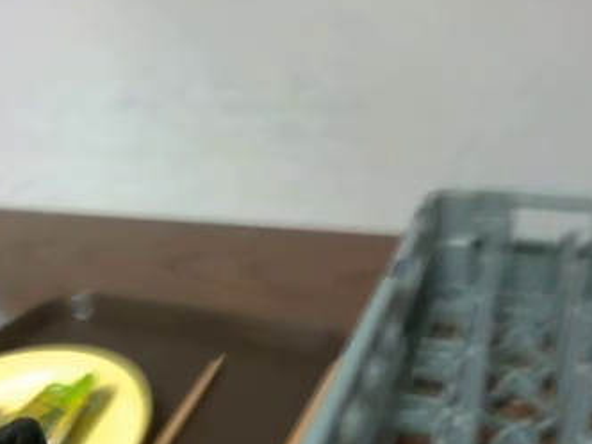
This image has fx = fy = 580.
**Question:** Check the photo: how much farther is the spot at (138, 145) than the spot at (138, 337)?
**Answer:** 8.4 inches

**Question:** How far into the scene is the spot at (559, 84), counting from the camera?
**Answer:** 20.5 inches

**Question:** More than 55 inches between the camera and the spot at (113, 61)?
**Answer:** no

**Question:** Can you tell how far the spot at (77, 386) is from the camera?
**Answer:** 15.5 inches

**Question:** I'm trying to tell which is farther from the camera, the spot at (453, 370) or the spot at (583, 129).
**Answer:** the spot at (583, 129)

